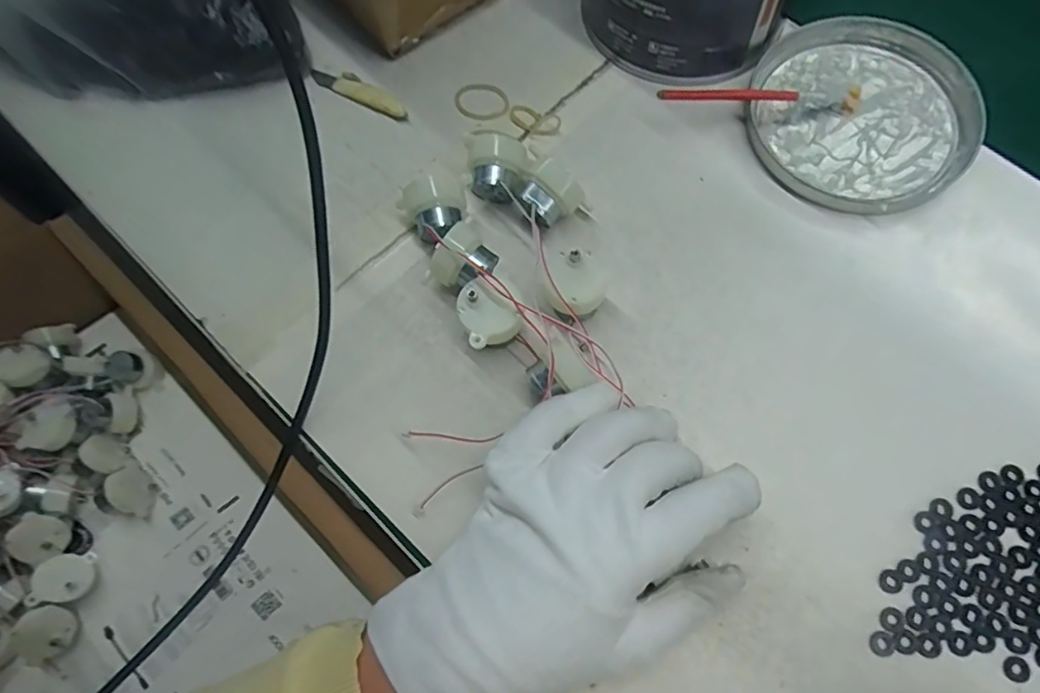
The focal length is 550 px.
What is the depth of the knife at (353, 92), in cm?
33.7
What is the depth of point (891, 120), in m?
0.322
